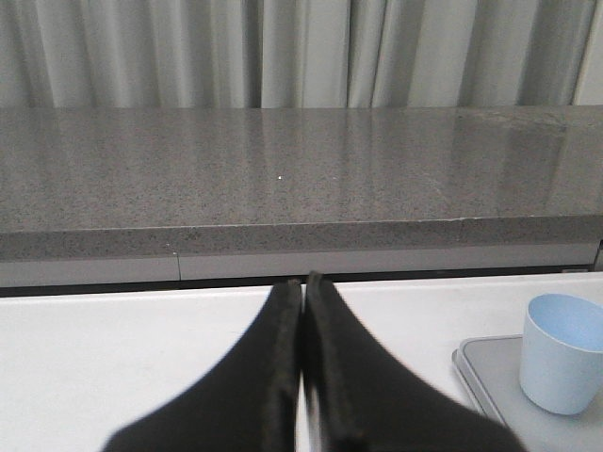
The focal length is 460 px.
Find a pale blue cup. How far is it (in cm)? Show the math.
Location: (562, 344)
Edge pixels: (558, 414), (567, 294)
Size in pixels = sqrt((567 - 558)**2 + (414 - 294)**2) = 120 px
Physical size ~ 10.1 cm
Depth = focal length * physical size / size in pixels = 460 * 10.1 / 120 = 38.7 cm
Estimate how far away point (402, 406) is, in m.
0.065
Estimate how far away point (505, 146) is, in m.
0.886
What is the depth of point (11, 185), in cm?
68.1
